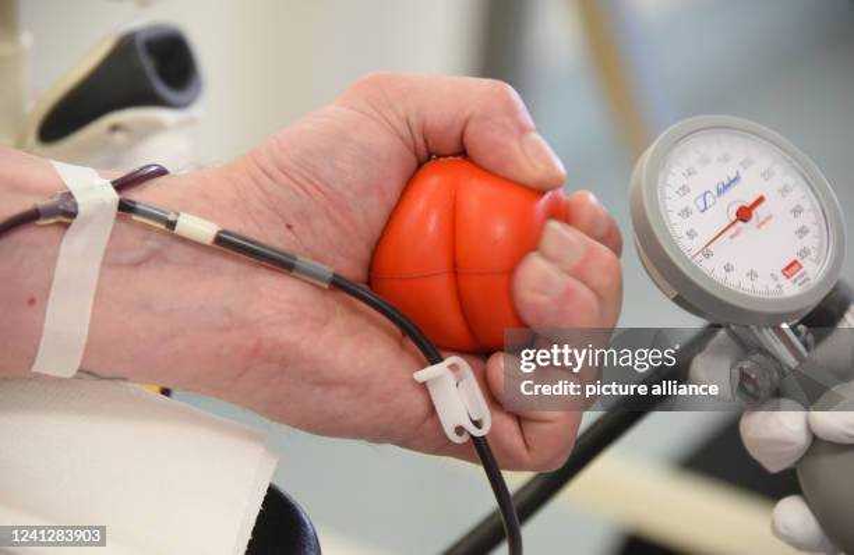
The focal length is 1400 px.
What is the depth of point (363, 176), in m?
0.445
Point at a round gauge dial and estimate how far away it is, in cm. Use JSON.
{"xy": [736, 222], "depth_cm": 39.9}
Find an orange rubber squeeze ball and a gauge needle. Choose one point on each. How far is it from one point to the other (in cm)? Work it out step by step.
Orange rubber squeeze ball: pixel (461, 251), depth: about 40.6 cm
Gauge needle: pixel (740, 216), depth: about 40.0 cm
Difference across the image: about 8.0 cm
Depth difference = 40.6 - 40.0 = 0.6 cm
Straight-line distance = sqrt(difference across the image^2 + depth difference^2) = sqrt(8.0^2 + 0.6^2) = 8.0 cm
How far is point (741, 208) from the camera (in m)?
0.401
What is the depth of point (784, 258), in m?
0.396
